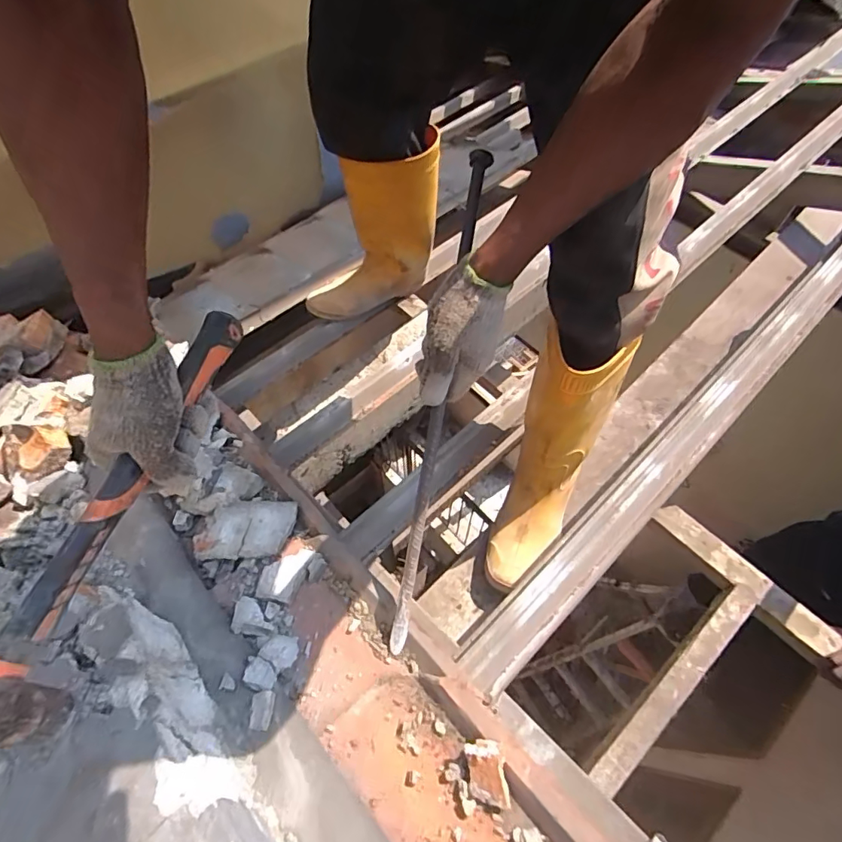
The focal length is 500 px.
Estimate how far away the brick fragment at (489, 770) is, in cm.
39.4
